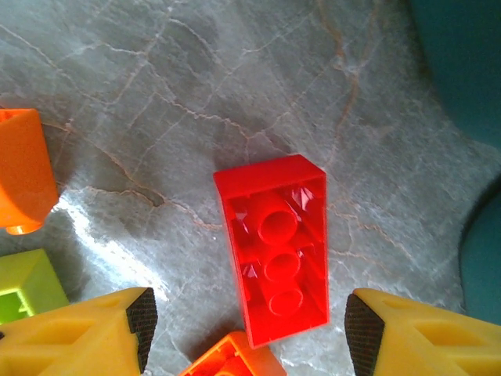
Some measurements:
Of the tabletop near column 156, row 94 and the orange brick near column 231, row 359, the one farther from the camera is the orange brick.
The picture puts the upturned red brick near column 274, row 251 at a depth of 4 in.
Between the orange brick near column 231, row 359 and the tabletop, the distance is 4 in.
